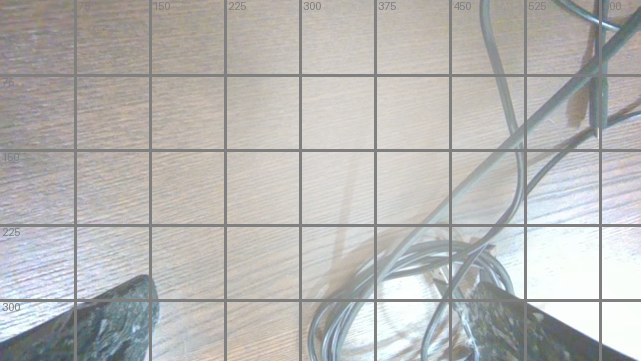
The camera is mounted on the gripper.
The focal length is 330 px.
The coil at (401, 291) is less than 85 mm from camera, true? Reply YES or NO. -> NO.
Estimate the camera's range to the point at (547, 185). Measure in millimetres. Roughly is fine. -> Somewhere near 196 mm.
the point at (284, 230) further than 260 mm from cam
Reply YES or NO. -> NO.
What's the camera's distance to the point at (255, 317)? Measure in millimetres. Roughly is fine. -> Maybe 164 mm.
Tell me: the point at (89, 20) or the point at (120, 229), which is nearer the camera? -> The closer one is the point at (89, 20).
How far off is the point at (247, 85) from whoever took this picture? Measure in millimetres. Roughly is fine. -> It's 127 mm away.
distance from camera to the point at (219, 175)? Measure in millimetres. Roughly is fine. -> That's 135 mm.
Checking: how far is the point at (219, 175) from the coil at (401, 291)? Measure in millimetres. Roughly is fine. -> Around 122 mm.
